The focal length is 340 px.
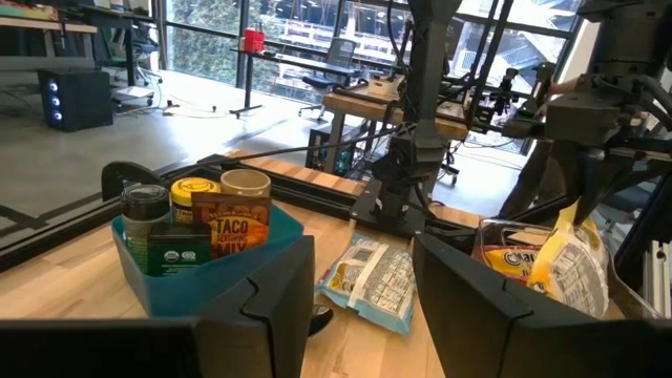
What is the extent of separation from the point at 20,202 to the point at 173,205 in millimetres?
2297

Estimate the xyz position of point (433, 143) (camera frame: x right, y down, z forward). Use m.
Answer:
(0.143, -0.074, 0.513)

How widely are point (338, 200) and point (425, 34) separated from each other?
12.32 inches

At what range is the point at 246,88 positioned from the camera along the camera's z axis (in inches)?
188.00

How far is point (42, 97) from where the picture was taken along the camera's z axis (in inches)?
115.89

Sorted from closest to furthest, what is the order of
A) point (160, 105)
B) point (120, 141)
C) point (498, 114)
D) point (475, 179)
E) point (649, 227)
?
1. point (649, 227)
2. point (498, 114)
3. point (120, 141)
4. point (475, 179)
5. point (160, 105)

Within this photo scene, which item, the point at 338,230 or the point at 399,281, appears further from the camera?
the point at 338,230

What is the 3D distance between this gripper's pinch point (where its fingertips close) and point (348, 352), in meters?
0.28

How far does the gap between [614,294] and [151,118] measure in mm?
4229

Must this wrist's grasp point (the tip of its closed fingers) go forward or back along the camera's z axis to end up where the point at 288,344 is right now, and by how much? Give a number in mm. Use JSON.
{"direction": "back", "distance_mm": 41}

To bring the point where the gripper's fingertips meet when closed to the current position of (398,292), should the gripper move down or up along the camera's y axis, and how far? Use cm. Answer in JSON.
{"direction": "down", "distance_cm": 9.5}

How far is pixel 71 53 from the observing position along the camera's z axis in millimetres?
3235

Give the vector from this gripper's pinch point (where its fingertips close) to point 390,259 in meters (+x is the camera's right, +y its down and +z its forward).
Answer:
(0.055, 0.066, 0.319)

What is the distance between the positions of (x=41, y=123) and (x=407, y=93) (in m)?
3.85

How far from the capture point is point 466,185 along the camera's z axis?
3426mm

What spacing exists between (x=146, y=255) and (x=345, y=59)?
4.48 meters

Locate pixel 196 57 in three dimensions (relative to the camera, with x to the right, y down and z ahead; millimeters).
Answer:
(-2153, -2058, 5150)

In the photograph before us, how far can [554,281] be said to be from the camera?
314 mm

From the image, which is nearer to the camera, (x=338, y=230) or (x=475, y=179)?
(x=338, y=230)

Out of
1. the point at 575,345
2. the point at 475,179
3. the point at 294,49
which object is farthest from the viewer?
the point at 294,49

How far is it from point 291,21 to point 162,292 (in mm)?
4854

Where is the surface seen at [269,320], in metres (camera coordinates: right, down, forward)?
(-0.012, 0.022, 0.057)

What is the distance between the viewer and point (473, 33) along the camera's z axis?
12.159 feet

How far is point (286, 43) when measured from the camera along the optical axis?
4631 millimetres

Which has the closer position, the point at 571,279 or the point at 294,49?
the point at 571,279

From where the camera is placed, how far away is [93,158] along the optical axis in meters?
2.65

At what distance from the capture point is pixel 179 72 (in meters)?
5.43
